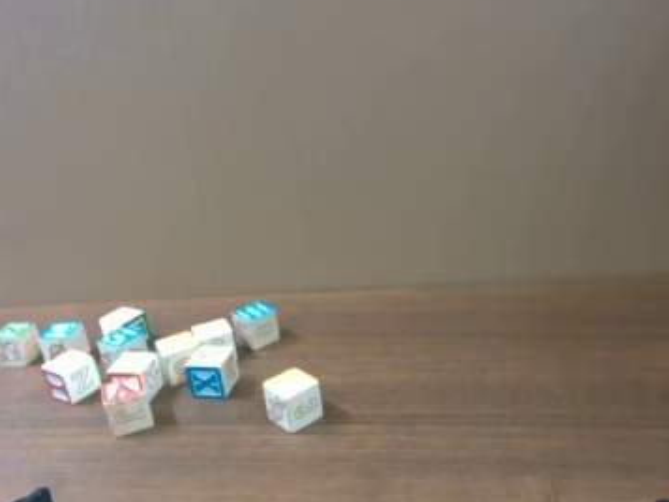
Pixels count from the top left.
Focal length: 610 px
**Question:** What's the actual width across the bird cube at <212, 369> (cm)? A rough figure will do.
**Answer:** 4 centimeters

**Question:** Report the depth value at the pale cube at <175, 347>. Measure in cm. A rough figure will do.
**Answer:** 49 centimeters

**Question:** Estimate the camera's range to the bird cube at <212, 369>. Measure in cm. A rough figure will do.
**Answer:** 46 centimeters

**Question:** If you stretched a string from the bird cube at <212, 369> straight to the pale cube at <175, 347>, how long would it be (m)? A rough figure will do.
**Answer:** 0.05 meters

